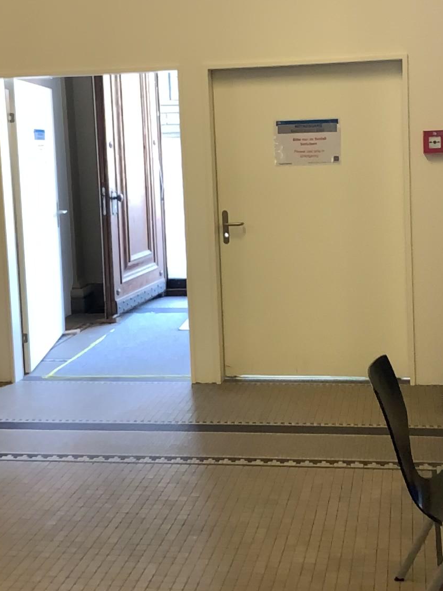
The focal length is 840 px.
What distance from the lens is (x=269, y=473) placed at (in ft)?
13.1

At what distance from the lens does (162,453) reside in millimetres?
4313

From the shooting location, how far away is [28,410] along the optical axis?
5.02 metres

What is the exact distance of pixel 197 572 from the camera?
10.4 ft

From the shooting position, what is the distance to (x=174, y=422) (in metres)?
4.74

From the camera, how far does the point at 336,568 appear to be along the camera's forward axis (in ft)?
10.3

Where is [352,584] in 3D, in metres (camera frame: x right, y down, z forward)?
(0.46, 0.99, 3.01)

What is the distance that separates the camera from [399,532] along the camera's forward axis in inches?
133

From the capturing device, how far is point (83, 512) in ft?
12.1

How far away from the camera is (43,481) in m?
4.05
